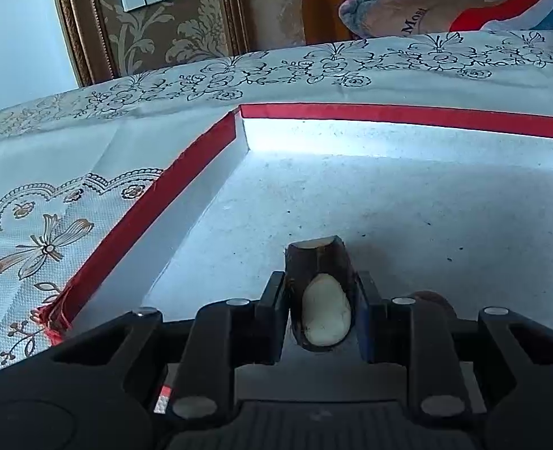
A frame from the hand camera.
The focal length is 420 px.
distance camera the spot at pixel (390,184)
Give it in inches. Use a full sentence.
From the lens, the spot at pixel (390,184) is about 9.4 in away.
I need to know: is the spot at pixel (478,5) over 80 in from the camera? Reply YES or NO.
NO
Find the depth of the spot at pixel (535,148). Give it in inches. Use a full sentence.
The z-distance from the camera to the spot at pixel (535,148) is 8.6 in.
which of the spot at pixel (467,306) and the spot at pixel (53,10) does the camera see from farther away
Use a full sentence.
Looking at the spot at pixel (467,306) and the spot at pixel (53,10), the one further back is the spot at pixel (53,10).
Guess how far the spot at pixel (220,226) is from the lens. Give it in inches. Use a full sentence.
The spot at pixel (220,226) has a depth from the camera of 9.3 in.
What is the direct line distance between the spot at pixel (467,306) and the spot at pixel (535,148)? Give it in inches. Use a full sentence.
Measured in 3D, the distance from the spot at pixel (467,306) to the spot at pixel (535,148) is 4.8 in.
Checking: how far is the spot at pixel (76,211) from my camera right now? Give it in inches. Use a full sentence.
In camera coordinates, the spot at pixel (76,211) has a depth of 10.9 in.
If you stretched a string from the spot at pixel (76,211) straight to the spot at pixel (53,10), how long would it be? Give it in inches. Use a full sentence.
The real-world distance between the spot at pixel (76,211) and the spot at pixel (53,10) is approximately 23.4 in.
